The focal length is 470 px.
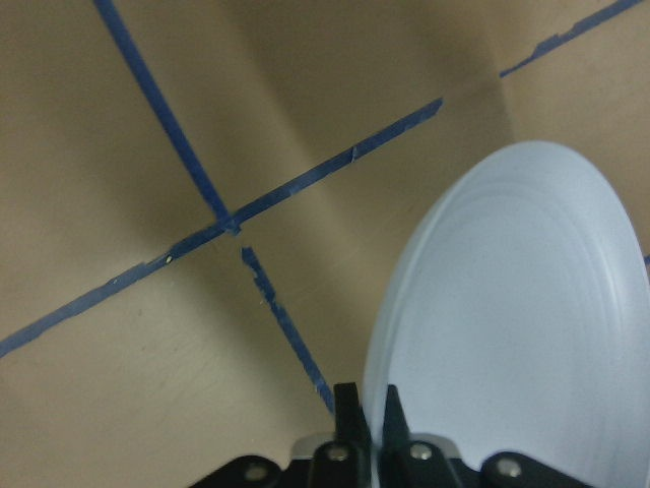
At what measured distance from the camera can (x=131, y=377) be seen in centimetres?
35.0

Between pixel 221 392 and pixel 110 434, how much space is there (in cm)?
8.7

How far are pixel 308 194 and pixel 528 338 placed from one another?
0.190 meters

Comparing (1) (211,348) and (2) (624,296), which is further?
(1) (211,348)

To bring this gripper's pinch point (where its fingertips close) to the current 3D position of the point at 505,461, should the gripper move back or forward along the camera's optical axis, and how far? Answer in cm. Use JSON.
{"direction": "back", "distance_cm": 5.4}

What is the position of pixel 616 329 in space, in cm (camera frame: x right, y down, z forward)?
(14.2, 4.1, 23.1)

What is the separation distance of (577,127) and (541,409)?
0.275 meters

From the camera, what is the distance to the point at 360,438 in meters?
0.125

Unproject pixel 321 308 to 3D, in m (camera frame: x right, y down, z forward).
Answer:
(-0.005, 0.051, 0.381)

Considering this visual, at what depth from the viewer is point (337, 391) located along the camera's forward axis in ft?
0.498

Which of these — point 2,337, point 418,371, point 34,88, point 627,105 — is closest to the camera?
point 418,371

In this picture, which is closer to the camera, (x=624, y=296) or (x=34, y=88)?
(x=624, y=296)

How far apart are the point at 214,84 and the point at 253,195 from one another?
3.10 inches

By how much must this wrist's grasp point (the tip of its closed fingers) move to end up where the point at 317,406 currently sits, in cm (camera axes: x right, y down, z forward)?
(-2.1, 8.0, 24.4)

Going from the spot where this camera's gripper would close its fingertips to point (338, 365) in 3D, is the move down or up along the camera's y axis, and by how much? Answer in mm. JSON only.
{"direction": "down", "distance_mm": 44}

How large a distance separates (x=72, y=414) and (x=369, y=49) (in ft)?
1.117

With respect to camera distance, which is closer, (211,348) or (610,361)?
(610,361)

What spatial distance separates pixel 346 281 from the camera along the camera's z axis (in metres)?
0.381

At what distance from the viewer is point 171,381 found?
1.180 feet

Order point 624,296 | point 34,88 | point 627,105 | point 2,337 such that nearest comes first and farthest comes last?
point 624,296 → point 34,88 → point 2,337 → point 627,105

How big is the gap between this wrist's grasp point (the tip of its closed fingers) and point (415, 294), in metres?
0.090

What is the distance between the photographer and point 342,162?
35.3 cm

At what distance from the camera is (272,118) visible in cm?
33.0

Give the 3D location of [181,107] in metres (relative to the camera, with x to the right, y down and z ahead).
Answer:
(-0.096, -0.091, 0.311)

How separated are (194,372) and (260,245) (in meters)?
0.112

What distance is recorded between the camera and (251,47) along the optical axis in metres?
0.313

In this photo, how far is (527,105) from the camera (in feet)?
1.256
